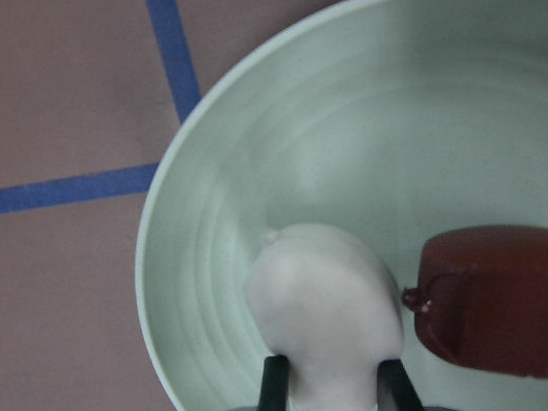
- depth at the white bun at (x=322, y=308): 15.4 cm
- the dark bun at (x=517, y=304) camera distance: 12.4 cm
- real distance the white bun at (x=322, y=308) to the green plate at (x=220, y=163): 5.8 cm
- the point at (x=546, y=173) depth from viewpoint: 15.3 cm
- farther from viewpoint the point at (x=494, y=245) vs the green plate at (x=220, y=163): the green plate at (x=220, y=163)
